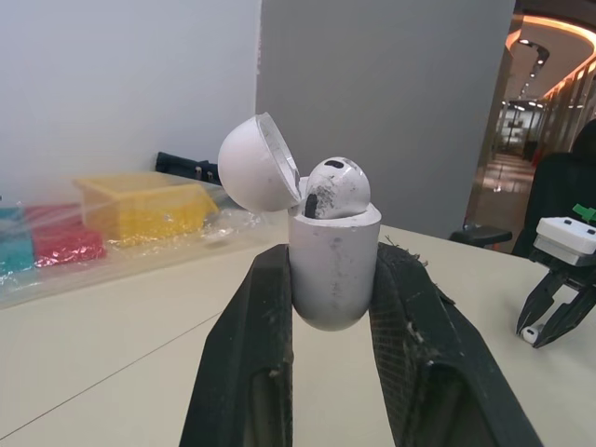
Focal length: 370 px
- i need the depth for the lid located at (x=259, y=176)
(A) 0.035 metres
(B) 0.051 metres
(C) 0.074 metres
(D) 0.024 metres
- C
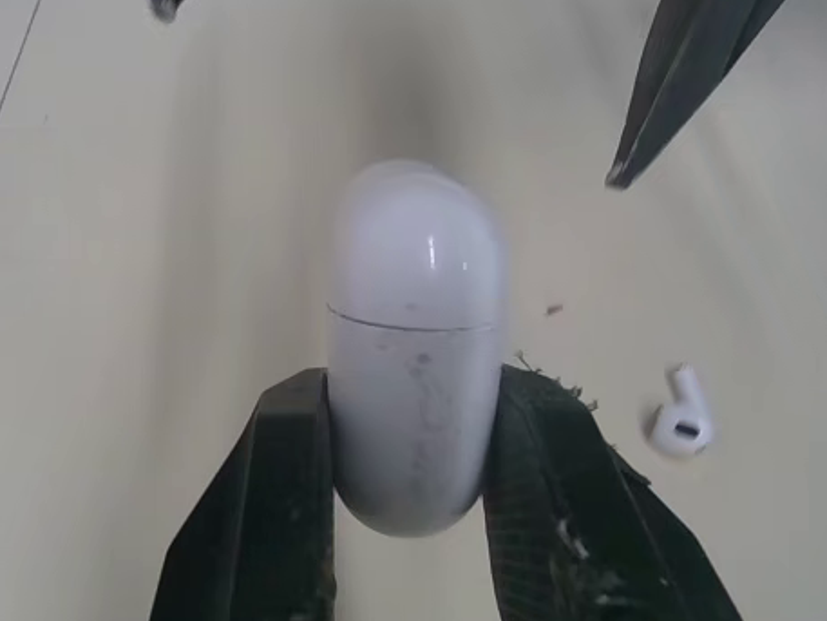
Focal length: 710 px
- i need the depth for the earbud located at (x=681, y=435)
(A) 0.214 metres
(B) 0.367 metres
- A
